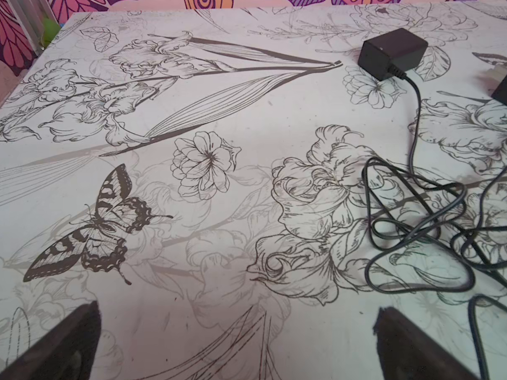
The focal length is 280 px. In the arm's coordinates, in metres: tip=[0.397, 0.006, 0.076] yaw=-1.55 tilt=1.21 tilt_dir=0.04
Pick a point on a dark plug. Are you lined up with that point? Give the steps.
Dark plug: at (395, 47)
Going straight down, the gripper lands at: (238, 364)
Gap right in the image ≈ 0.152 m
Gap up in the image ≈ 0.223 m
Image right, in the arm's axes = (cos(yaw), sin(yaw)) = (cos(-1.55), sin(-1.55)) = (0.021, -1.000)
Image up, in the arm's axes = (-sin(yaw), cos(yaw)) = (1.000, 0.021)
Move = gap right · image right + gap up · image up = 0.152 · (0.021, -1.000) + 0.223 · (1.000, 0.021) = (0.226, -0.147) m
New position = tip + move = (0.397, 0.006) + (0.226, -0.147) = (0.623, -0.141) m
Distance to move = √(0.226² + (-0.147)²) = 0.270 m
Lined up (within 0.02 m)? 0.270 ≥ 0.02, so no
